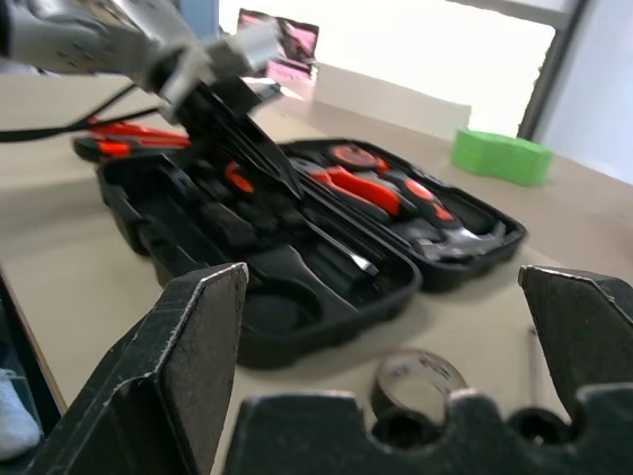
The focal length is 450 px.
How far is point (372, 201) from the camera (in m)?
0.374
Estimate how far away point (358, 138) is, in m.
0.626
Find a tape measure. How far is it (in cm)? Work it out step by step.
Location: (414, 379)
Opposite edges: (375, 380), (457, 389)
Size in the image = √((457 - 375)² + (389 - 380)²) = 82 px
Physical size ≈ 4.2 cm
Distance from the camera = focal length · physical size / size in the image = 450 · 4.2 / 82 = 23.0 cm
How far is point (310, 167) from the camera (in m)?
0.399
